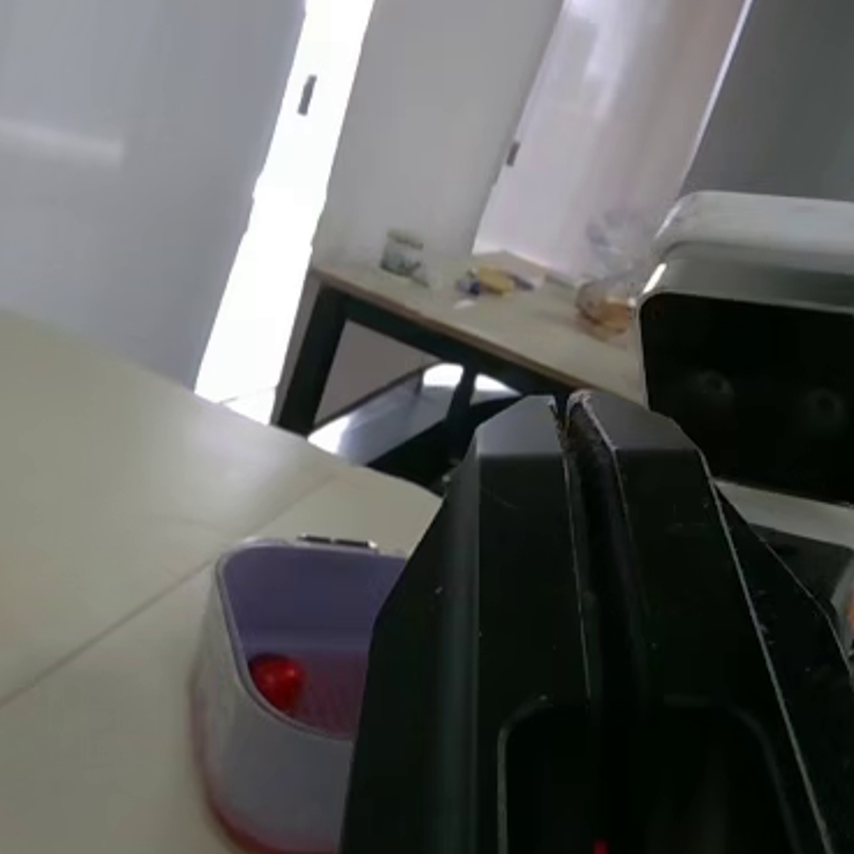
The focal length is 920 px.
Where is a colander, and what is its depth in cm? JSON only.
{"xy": [232, 670], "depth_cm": 36.1}
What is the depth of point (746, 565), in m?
0.067
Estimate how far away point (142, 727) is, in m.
0.414
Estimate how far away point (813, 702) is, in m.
0.060
